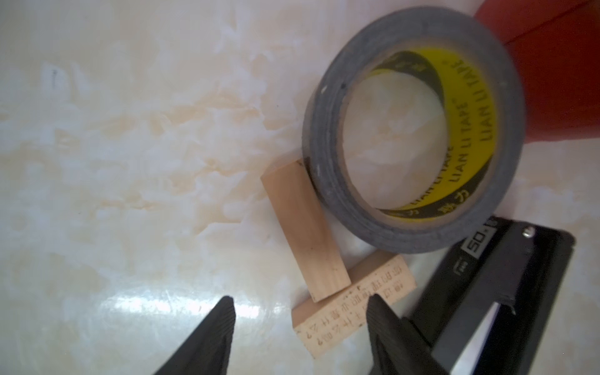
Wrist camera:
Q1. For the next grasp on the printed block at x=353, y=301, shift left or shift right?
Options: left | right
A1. right

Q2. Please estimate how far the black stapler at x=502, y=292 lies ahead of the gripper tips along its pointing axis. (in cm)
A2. 2.2 cm.

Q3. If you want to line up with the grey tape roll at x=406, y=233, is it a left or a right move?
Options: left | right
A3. right

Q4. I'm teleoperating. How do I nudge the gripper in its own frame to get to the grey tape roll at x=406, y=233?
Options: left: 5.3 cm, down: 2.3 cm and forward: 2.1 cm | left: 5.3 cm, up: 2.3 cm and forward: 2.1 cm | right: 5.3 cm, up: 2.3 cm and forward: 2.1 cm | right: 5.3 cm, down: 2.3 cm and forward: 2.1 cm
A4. right: 5.3 cm, up: 2.3 cm and forward: 2.1 cm

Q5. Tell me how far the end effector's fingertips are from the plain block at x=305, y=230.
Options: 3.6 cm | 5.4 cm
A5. 3.6 cm

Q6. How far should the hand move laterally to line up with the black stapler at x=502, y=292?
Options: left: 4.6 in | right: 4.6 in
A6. right: 4.6 in

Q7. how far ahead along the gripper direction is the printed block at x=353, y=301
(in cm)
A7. 2.0 cm.

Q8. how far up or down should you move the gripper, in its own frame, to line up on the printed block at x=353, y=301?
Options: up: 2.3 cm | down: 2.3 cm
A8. down: 2.3 cm

